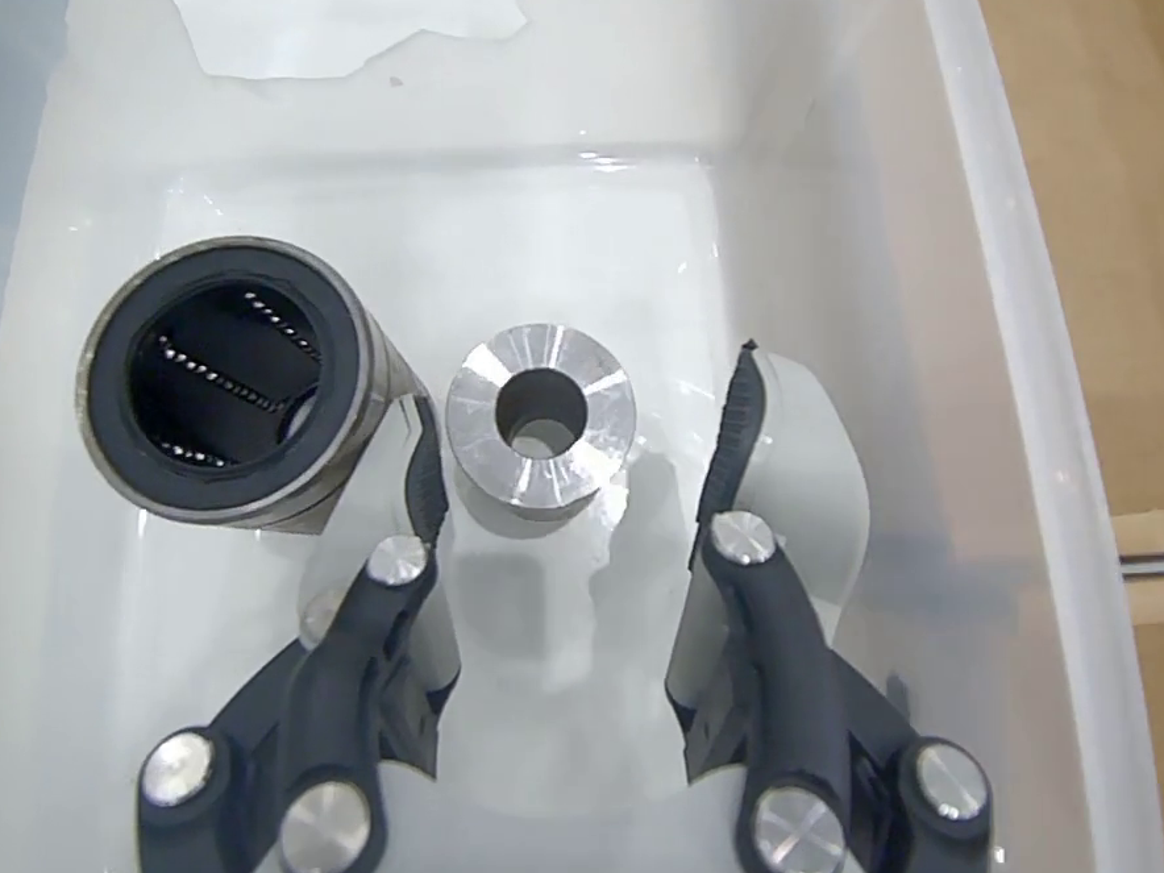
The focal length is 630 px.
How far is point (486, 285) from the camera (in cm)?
18.9
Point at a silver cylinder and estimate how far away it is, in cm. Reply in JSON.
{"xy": [237, 379], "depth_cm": 13.6}
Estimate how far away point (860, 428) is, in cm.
12.6
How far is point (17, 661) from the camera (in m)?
0.155
